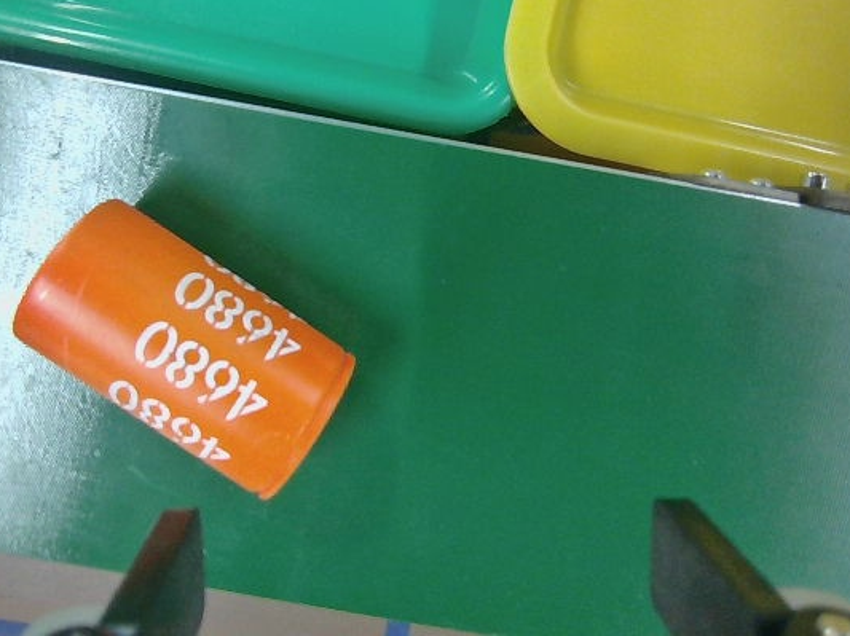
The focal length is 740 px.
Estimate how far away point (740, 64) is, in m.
0.278
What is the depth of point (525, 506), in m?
0.226
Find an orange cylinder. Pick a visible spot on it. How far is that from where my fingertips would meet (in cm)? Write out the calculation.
Where the fingertips would meet: pixel (421, 520), depth ~ 16.0 cm
Orange cylinder: pixel (128, 308), depth ~ 18.3 cm
Ahead = object depth - fingertip depth = 18.3 - 16.0 = 2.3 cm
Right of the fingertips ~ -7.1 cm
Down from the fingertips ~ -4.4 cm
Distance = sqrt(ahead**2 + right**2 + down**2) = sqrt(2.3**2 + (-7.1)**2 + (-4.4)**2) = 8.7 cm
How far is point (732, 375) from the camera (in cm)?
22.2
